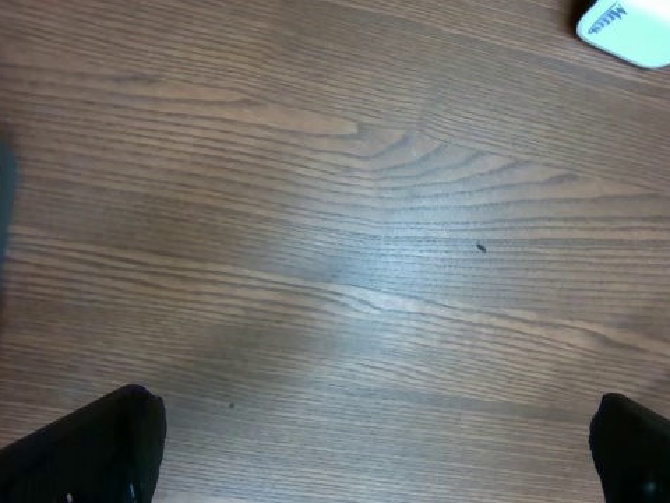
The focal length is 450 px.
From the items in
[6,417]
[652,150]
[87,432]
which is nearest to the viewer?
[87,432]

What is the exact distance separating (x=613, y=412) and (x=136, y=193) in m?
0.32

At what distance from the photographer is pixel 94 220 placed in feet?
1.07

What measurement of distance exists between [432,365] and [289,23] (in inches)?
10.99

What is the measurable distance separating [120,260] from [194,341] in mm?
76

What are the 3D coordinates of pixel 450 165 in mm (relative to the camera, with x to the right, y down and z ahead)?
(90, -67, 348)

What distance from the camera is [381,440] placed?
13.30 inches

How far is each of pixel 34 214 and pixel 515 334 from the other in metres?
0.36

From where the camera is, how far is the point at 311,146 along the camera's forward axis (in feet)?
1.11

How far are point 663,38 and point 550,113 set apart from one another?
0.10 metres

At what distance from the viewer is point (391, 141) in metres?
0.34

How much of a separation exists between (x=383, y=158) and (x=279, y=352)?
0.16 m

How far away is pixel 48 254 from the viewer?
0.32 metres

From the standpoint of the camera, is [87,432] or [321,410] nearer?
[87,432]

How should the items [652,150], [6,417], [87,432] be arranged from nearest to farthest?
[87,432], [6,417], [652,150]

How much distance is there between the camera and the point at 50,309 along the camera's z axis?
1.056 ft

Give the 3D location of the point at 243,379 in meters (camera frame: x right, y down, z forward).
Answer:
(-0.065, 0.091, 0.331)

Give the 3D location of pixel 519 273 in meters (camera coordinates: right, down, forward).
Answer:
(0.148, 0.017, 0.351)

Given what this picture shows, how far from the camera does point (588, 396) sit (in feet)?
1.16

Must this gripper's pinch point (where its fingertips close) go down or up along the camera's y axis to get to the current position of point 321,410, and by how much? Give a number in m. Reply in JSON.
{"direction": "down", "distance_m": 0.082}

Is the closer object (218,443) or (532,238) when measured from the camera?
(218,443)

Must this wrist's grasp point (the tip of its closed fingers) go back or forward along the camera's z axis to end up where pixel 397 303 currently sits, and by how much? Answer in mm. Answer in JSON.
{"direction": "forward", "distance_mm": 247}

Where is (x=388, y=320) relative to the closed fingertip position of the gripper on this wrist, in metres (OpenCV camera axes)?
(0.034, 0.018, 0.246)

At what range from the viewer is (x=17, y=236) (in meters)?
0.32

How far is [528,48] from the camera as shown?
0.36m

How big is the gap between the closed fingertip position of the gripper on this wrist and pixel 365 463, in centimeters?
27.2

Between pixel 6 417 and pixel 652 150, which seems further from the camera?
pixel 652 150
